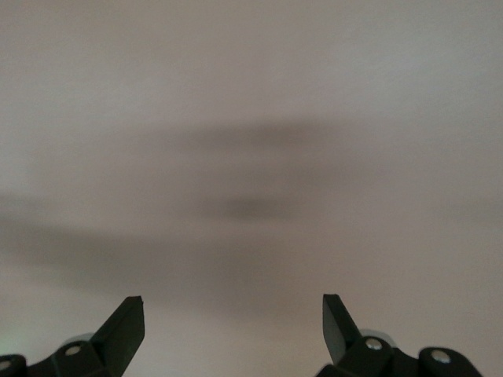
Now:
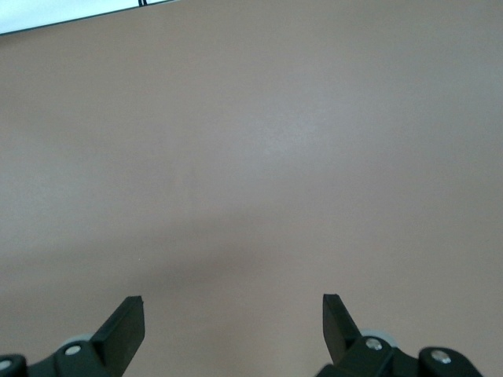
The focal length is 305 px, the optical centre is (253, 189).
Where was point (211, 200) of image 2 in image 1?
[327, 180]
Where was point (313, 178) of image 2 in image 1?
out of view
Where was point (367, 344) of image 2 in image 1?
on the gripper
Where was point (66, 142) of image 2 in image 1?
[117, 44]
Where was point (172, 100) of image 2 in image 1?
out of view
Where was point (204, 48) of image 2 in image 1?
out of view
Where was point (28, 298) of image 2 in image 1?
[69, 247]
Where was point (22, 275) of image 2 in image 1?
[63, 218]
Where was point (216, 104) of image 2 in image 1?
[381, 0]
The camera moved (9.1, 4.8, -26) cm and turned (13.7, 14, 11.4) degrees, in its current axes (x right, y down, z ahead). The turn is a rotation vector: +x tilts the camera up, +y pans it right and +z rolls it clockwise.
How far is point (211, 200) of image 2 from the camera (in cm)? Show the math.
Match in image 1: (327, 180)
Lens distortion: small
Without the rotation = (327, 180) rotated by (-13.7, -14, -11.4) degrees = (256, 246)
Parallax in y = 246 - 200 = 46 px
Pixels from centre = 246 - 189 = 57 px
Depth = (focal length * move down - pixels from centre * move ahead) / parallax = (305 * 4.8 - 57 * (-26)) / 46 = (1464 - (-1482)) / 46 = 2946 / 46 = 64.0 cm
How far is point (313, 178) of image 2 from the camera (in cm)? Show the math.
Match in image 1: out of view, so can't triangulate
Depth by eye: about 63.5 cm
